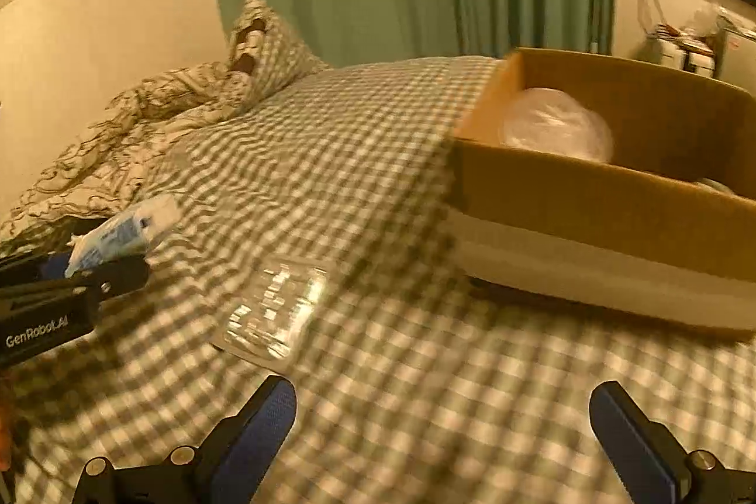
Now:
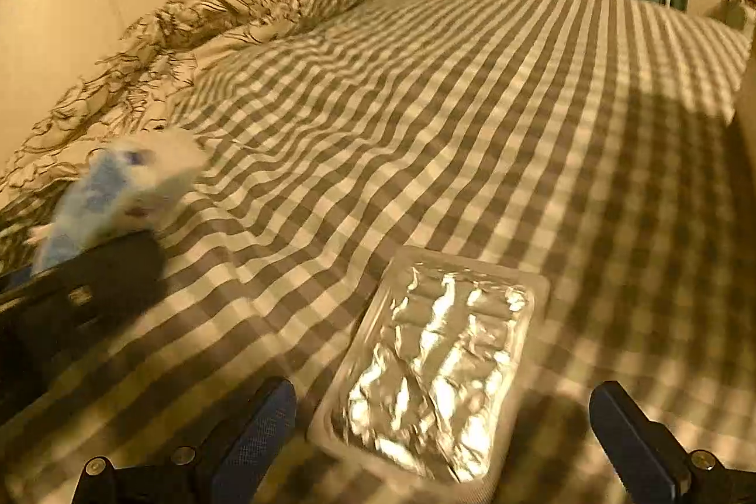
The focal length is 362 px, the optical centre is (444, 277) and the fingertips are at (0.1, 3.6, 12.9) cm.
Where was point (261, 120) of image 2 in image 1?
[207, 183]
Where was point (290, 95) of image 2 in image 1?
[226, 166]
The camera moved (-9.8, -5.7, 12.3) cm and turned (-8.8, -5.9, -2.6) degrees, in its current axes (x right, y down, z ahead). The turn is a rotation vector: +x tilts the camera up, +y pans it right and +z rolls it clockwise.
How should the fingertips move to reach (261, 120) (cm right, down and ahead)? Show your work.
Same point in image 1: (207, 183)
Lens distortion: too large to triangulate
Depth by eye ≈ 22.3 cm
Right of the camera ≈ -13.5 cm
Down from the camera ≈ -11.5 cm
Offset = (right, down, depth) - fingertips = (-13.5, -11.5, 22.3) - (0.1, 3.6, 12.9) = (-13.6, -15.1, 9.4) cm
Is that point where the fingertips would close? no
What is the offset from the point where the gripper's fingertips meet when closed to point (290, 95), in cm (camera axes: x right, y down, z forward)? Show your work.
Same point in image 1: (226, 166)
Lens distortion: too large to triangulate
Depth by eye ≈ 24.0 cm
Right of the camera ≈ -12.2 cm
Down from the camera ≈ -14.3 cm
Offset = (right, down, depth) - fingertips = (-12.2, -14.3, 24.0) - (0.1, 3.6, 12.9) = (-12.3, -17.9, 11.1) cm
Is that point where the fingertips would close? no
